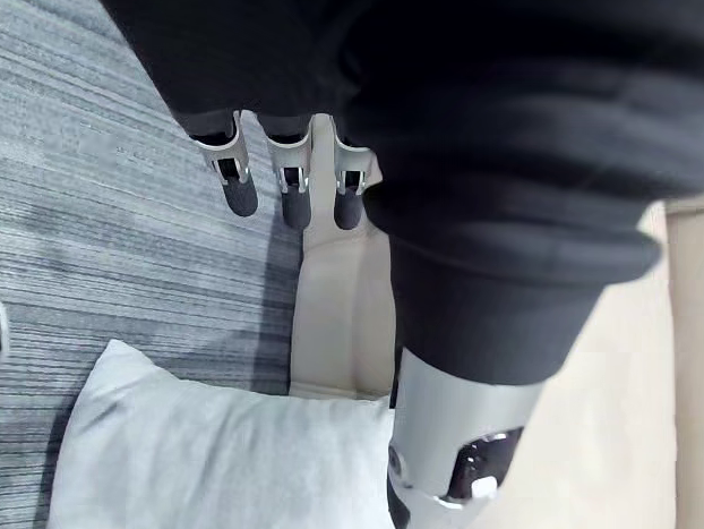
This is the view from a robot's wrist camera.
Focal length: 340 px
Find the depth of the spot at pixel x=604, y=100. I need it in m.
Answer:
0.047 metres
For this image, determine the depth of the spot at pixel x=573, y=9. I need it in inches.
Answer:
1.6 inches
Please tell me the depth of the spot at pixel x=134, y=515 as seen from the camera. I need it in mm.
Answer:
270 millimetres
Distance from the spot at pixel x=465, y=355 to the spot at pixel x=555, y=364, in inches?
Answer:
0.7 inches
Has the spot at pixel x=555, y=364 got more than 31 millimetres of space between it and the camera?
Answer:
yes
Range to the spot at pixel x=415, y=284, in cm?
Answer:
6.5 centimetres
